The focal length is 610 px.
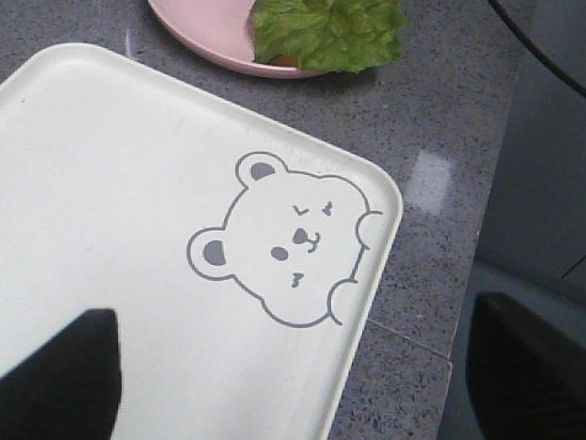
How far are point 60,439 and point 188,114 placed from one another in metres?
0.349

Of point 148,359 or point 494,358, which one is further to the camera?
point 148,359

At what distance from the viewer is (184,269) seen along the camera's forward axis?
351 millimetres

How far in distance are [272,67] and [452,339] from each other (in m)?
0.219

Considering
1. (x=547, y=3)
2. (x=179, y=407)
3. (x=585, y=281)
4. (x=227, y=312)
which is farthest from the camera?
(x=585, y=281)

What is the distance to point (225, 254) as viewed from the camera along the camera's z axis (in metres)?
0.361

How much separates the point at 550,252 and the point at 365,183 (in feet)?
3.258

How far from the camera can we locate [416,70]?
0.497 metres

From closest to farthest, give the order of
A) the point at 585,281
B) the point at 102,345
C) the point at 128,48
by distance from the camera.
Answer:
the point at 102,345, the point at 128,48, the point at 585,281

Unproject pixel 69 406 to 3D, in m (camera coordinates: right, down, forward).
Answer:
(-0.032, 0.026, 0.089)

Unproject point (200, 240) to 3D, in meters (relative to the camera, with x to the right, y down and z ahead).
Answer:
(-0.055, 0.013, 0.363)

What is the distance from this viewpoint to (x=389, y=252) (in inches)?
14.61

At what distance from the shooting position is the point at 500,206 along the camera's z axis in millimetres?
1225

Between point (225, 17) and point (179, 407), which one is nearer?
point (179, 407)

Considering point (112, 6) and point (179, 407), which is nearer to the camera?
point (179, 407)

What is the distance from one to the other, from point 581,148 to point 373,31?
0.731 m

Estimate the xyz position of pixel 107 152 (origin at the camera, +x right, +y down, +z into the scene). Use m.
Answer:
(-0.118, -0.043, 0.386)

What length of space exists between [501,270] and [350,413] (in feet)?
3.730

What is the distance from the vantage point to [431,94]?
0.483m

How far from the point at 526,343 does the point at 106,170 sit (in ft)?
1.066

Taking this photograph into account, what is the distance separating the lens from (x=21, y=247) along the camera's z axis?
34.0 centimetres

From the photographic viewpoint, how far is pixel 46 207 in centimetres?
35.6

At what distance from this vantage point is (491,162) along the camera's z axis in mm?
452
